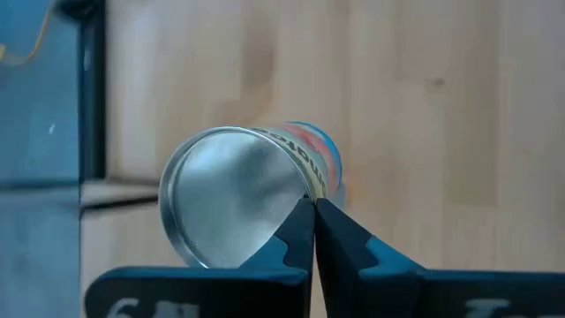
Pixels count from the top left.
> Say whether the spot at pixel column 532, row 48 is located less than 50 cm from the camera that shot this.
yes
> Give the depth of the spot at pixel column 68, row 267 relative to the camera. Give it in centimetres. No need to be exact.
Its depth is about 53 cm.
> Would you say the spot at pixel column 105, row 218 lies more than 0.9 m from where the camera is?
no
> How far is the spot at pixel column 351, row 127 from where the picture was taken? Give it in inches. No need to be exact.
Maybe 13 in.
